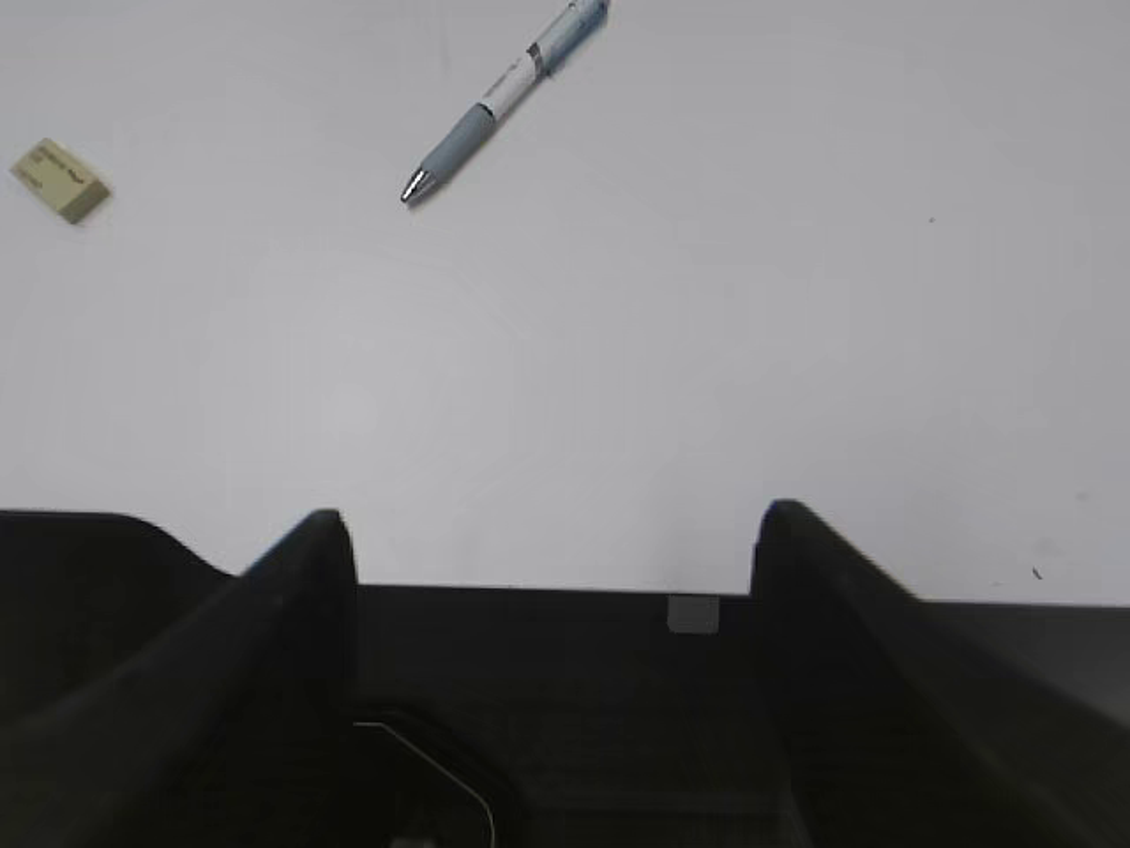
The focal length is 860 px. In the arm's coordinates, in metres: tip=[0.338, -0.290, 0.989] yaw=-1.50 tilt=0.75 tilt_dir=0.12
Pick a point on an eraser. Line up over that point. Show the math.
Eraser: pixel (57, 177)
Where the gripper would land: (580, 665)
Gap right in the picture ≈ -0.209 m
Gap up in the picture ≈ 0.182 m
Picture right, in the arm's axes = (cos(yaw), sin(yaw)) = (cos(-1.50), sin(-1.50)) = (0.071, -0.997)
Picture up, in the arm's axes = (-sin(yaw), cos(yaw)) = (0.997, 0.071)
Move = gap right · picture right + gap up · picture up = -0.209 · (0.071, -0.997) + 0.182 · (0.997, 0.071) = (0.167, 0.221) m
Goal = tip + move = (0.338, -0.290) + (0.167, 0.221) = (0.505, -0.069) m
Distance to move = √(0.167² + 0.221²) = 0.277 m
Lined up before the move (within 0.02 m)? 0.277 ≥ 0.02, so no
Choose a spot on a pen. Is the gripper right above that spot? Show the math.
Pen: pixel (433, 168)
Where the gripper would land: (580, 665)
Gap right in the picture ≈ -0.056 m
Gap up in the picture ≈ 0.186 m
Picture right, in the arm's axes = (cos(yaw), sin(yaw)) = (cos(-1.50), sin(-1.50)) = (0.071, -0.997)
Picture up, in the arm's axes = (-sin(yaw), cos(yaw)) = (0.997, 0.071)
Move = gap right · picture right + gap up · picture up = -0.056 · (0.071, -0.997) + 0.186 · (0.997, 0.071) = (0.181, 0.069) m
Goal = tip + move = (0.338, -0.290) + (0.181, 0.069) = (0.519, -0.221) m
Distance to move = √(0.181² + 0.069²) = 0.194 m
Lined up (within 0.02 m)? 0.194 ≥ 0.02, so no
